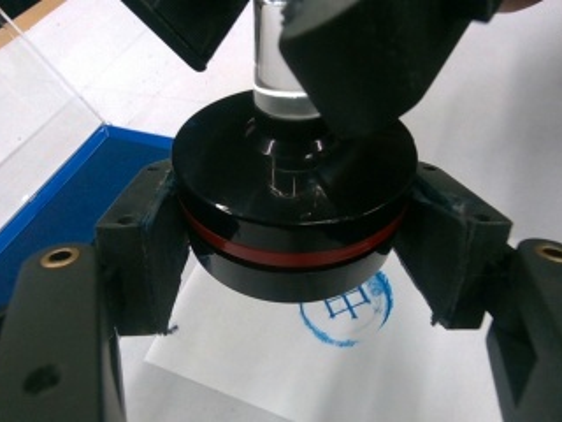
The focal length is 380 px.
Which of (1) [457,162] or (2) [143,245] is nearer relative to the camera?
(2) [143,245]

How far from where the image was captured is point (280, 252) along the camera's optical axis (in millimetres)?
69

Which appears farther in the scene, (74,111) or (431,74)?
(74,111)

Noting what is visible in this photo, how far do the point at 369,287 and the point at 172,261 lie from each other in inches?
4.52

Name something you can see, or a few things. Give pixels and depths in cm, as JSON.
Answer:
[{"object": "small paper slip", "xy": [248, 350], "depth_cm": 16.1}]

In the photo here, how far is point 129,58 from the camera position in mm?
332

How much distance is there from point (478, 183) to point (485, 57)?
121mm

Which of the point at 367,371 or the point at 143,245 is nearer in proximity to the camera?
the point at 143,245

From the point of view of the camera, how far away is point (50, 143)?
10.65 inches

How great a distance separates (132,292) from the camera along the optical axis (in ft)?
0.219

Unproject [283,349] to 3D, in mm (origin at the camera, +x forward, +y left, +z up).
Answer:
(160, -1, -58)

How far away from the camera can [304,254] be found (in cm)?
6.9

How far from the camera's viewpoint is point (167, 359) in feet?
0.535

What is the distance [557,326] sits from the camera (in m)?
0.048

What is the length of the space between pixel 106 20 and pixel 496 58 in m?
0.365

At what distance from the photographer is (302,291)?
7.6 cm

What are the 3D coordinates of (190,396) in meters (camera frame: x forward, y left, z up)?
(0.153, 0.037, -0.075)

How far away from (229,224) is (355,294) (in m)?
0.116
